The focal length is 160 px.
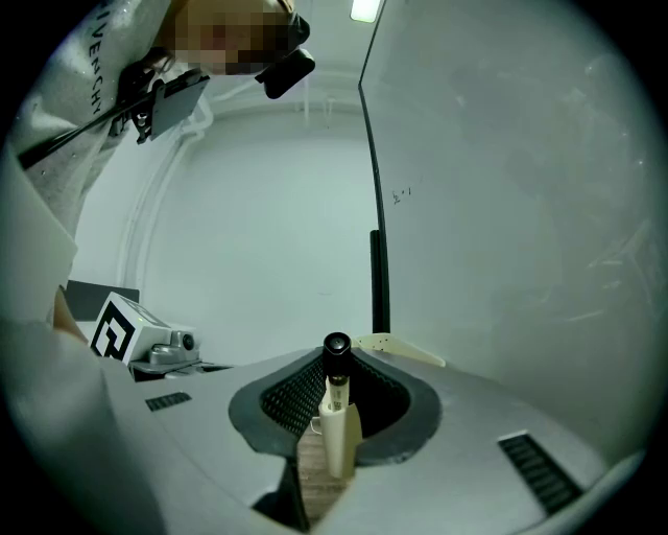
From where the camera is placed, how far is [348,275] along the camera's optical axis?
4.624 feet

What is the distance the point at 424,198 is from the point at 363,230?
1.395m

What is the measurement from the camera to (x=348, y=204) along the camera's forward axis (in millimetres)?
1545

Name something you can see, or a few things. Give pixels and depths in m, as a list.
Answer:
- whiteboard marker (338,395): 0.111 m

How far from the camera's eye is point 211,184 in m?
1.441

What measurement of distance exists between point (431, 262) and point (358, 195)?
1.619 meters

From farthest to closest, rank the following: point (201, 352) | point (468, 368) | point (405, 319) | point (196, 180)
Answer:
point (196, 180), point (201, 352), point (405, 319), point (468, 368)

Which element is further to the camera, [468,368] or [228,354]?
[228,354]

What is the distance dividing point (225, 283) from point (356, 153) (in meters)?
2.052

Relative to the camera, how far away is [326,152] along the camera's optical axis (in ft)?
5.435

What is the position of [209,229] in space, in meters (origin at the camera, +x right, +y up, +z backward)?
(-1.290, 0.369, -1.351)

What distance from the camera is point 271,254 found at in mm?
1372

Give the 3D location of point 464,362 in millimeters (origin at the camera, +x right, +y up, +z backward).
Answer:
(103, -77, -91)

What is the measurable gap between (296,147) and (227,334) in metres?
2.167

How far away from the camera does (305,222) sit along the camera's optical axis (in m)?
1.461

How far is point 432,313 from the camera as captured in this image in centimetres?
13.7

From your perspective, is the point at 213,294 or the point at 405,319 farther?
the point at 213,294

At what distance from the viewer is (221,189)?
56.72 inches
